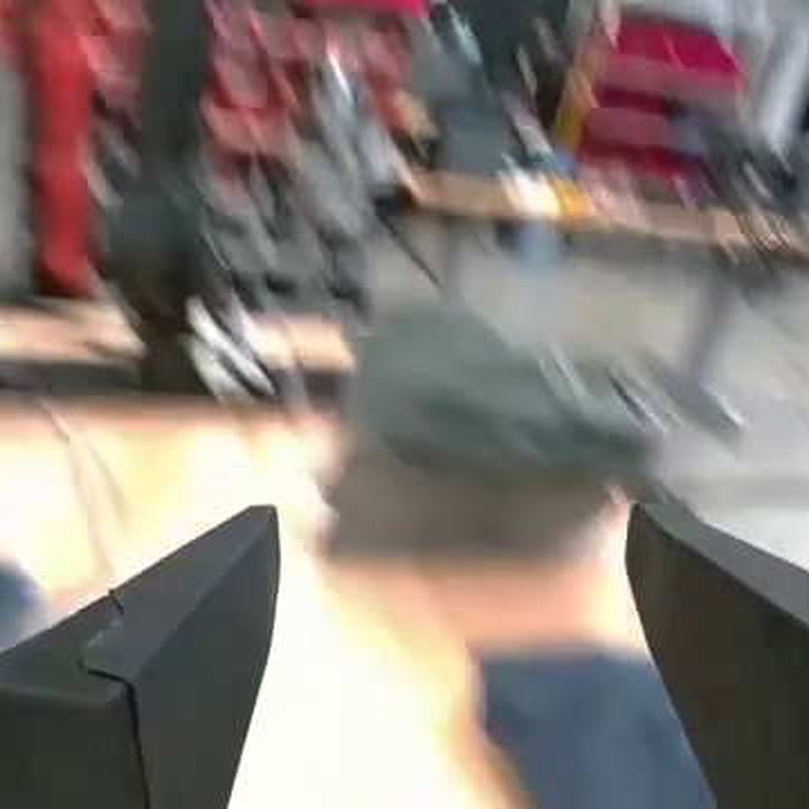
The off-center distance of the grey hat located at (x=473, y=403) from the gripper centerline is 42 millimetres to the right.
Aligning the claw with the smoother blue cloth located at (x=583, y=722) in the gripper's frame takes 76 millimetres to the right and 177 millimetres down.
Along the gripper's pointing direction, the grey hat located at (x=473, y=403) lies ahead of the fingertips by 291 millimetres.
